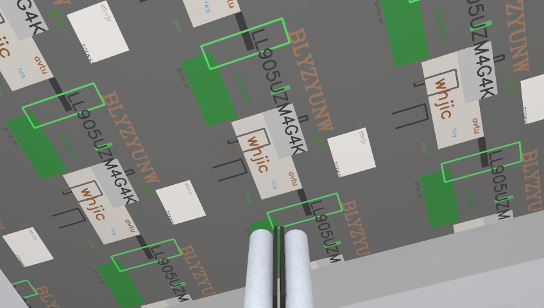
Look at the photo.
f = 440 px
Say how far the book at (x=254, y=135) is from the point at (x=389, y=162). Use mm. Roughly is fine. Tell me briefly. ~42 mm
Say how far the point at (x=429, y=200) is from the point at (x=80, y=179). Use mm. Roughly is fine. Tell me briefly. ~111 mm
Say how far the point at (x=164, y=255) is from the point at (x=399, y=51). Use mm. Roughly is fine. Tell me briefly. ~100 mm
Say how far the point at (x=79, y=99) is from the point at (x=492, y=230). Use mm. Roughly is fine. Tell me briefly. ~164 mm
